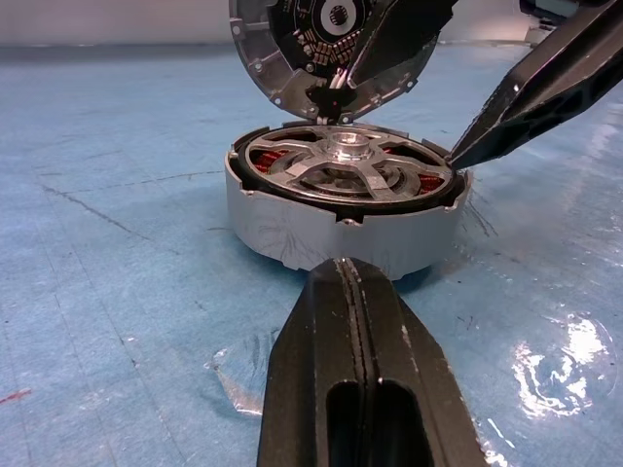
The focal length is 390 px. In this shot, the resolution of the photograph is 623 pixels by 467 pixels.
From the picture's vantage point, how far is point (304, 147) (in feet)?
0.494

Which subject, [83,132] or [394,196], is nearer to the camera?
[394,196]

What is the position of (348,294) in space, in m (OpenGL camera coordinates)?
(0.008, -0.012, -0.080)

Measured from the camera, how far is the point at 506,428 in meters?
0.099

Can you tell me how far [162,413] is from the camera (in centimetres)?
9.6

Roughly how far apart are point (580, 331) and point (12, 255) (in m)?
0.209

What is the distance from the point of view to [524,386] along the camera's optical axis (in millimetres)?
109

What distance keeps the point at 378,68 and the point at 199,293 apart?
0.345ft

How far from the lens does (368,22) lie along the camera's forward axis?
13.8 cm

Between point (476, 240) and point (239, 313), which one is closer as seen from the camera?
point (239, 313)

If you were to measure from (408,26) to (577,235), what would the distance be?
0.126 meters

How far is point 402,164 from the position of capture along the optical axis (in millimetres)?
145

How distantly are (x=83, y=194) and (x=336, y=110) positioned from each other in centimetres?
12.8

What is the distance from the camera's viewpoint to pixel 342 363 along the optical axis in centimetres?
6.2

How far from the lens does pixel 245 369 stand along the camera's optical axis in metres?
0.108

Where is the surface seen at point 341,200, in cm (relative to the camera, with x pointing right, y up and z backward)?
(0.9, 1.1, -12.1)

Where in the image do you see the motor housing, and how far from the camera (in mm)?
(292, 228), 125 mm

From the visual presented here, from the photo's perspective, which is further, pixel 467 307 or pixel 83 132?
pixel 83 132
